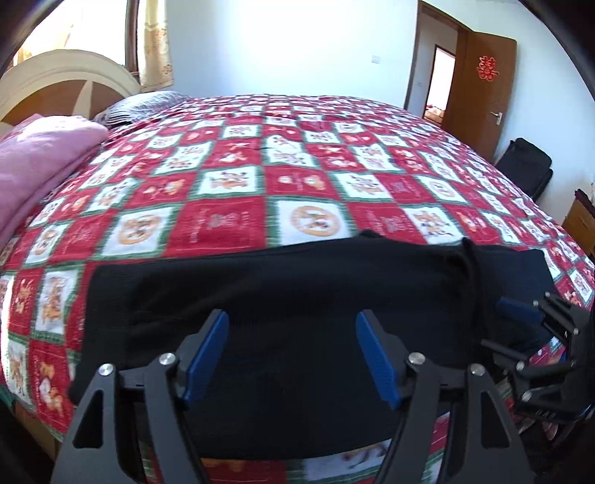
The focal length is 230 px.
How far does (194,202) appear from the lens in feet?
0.803

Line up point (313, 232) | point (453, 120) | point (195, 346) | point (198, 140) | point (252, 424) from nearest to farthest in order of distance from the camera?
1. point (195, 346)
2. point (252, 424)
3. point (313, 232)
4. point (198, 140)
5. point (453, 120)

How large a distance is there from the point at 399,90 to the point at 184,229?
8.816 feet

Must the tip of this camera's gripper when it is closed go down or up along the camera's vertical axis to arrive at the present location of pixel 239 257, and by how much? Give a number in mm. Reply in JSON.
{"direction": "up", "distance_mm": 32}

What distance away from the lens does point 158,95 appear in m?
0.859

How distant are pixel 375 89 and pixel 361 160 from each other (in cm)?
222.0

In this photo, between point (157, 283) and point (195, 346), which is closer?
point (195, 346)

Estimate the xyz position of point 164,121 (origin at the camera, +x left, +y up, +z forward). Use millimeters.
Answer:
(439, 463, 606)

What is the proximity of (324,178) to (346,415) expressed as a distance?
292 mm

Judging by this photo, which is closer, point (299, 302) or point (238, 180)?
point (299, 302)

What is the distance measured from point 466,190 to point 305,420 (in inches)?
19.39

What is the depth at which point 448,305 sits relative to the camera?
0.159 metres

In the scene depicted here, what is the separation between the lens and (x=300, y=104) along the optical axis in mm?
800

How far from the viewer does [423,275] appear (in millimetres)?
174

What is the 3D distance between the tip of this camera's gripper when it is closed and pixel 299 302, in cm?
2.2

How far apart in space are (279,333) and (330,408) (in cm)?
5.9

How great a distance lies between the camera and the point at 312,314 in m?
0.150

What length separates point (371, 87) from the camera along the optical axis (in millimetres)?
1784

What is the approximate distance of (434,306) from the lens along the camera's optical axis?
159mm

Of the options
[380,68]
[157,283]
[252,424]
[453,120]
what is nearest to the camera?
[252,424]

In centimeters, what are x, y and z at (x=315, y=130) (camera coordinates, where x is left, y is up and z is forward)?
(-6.4, 31.4, 51.3)

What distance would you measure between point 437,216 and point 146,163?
0.498m

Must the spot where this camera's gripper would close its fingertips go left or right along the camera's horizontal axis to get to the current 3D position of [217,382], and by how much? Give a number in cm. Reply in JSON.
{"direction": "left", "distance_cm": 4.4}

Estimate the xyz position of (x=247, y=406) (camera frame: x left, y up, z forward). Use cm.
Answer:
(2.5, -8.8, 11.0)

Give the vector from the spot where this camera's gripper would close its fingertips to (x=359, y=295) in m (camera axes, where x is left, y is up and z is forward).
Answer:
(-0.050, 0.005, 0.029)

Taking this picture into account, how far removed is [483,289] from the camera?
5.77 inches

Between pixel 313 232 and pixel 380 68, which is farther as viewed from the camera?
pixel 380 68
